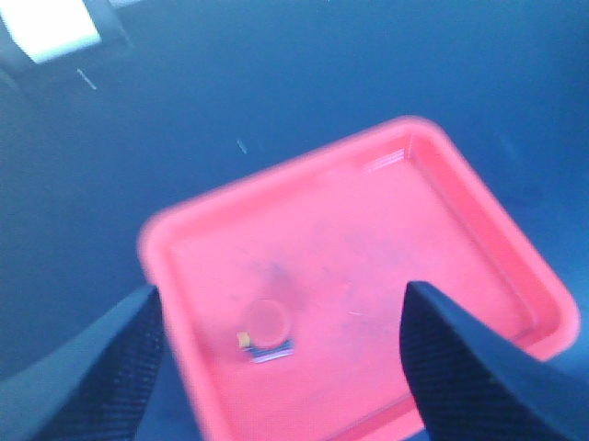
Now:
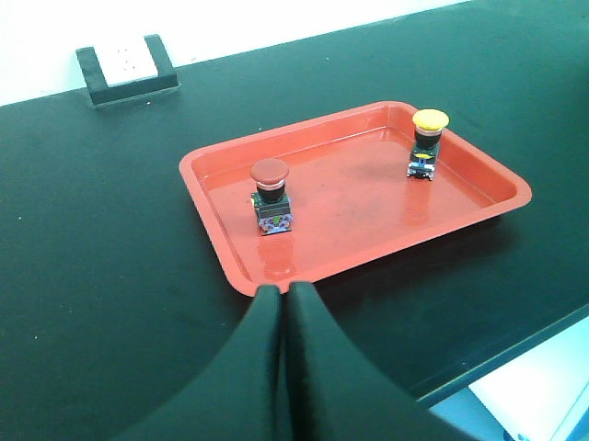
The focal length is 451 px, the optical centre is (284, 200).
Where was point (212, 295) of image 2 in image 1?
out of view
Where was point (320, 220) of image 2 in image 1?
[324, 335]
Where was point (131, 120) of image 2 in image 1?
[70, 122]
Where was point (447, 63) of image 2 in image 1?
[484, 22]
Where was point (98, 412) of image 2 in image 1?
out of view
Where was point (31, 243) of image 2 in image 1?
out of view
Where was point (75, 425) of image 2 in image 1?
out of view
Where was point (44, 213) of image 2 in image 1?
out of view
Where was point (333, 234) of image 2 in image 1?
[340, 363]
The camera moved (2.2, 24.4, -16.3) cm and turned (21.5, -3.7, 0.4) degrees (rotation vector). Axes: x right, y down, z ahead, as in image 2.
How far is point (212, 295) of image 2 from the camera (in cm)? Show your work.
Match in image 1: out of view, so can't triangulate
Depth ≈ 42.7 cm
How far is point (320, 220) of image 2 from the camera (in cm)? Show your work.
Match in image 1: (324, 335)
Lens distortion: small
With the camera's turn undone = (324, 335) rotated by (-21.5, 3.7, -0.4) degrees = (368, 557)
Shift in y = 557 - 220 = 337 px
Pixels from centre = 557 - 200 = 357 px
Depth = (focal length × move down - pixels from centre × move ahead) / shift = (451 × 24.4 - 357 × (-16.3)) / 337 = (11004.4 - (-5819.1)) / 337 = 16823.5 / 337 = 49.9 cm
